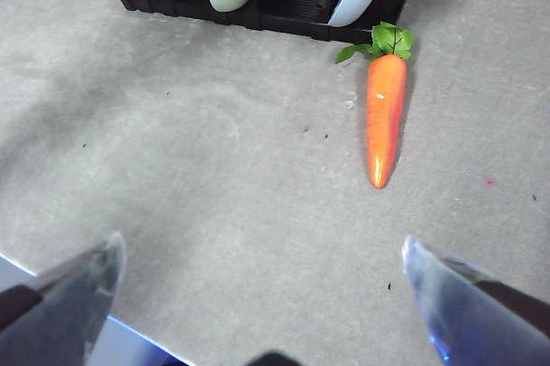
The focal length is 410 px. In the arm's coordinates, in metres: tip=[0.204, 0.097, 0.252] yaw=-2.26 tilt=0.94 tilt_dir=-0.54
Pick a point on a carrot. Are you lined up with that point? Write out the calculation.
Carrot: at (390, 48)
Spot straight below the gripper: (321, 353)
Gap right in the image ≈ 0.094 m
Gap up in the image ≈ 0.290 m
Image right, in the arm's axes = (cos(yaw), sin(yaw)) = (cos(-2.26), sin(-2.26)) = (-0.636, -0.772)
Image up, in the arm's axes = (-sin(yaw), cos(yaw)) = (0.772, -0.636)
Move = gap right × image right + gap up × image up = 0.094 × (-0.636, -0.772) + 0.290 × (0.772, -0.636) = (0.164, -0.257) m
New position = tip + move = (0.204, 0.097) + (0.164, -0.257) = (0.368, -0.160) m
Distance to move = √(0.164² + (-0.257)²) = 0.305 m
Lined up (within 0.02 m)? 0.305 ≥ 0.02, so no
